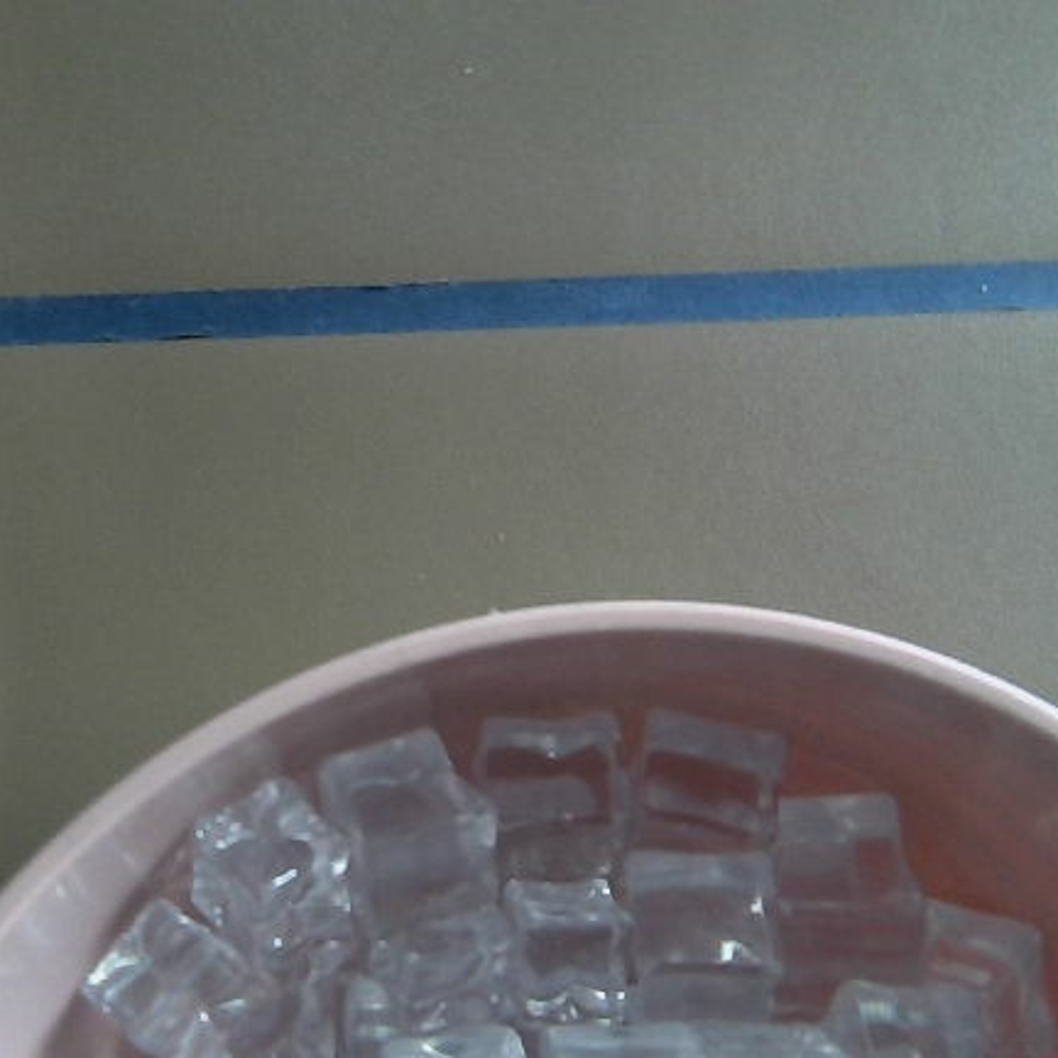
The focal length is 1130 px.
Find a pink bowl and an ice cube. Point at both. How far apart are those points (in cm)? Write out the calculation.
Pink bowl: at (1034, 821), depth ≈ 15.9 cm
Ice cube: at (552, 772), depth ≈ 18.8 cm
Offset across the image ≈ 6.5 cm
Depth offset = 18.8 − 15.9 = 2.9 cm
Distance = √(offset across the image² + depth offset²) = √(6.5² + 2.9²) = 7.1 cm
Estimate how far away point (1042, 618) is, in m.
0.234
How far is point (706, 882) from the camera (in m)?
0.181
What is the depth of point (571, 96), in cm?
23.7
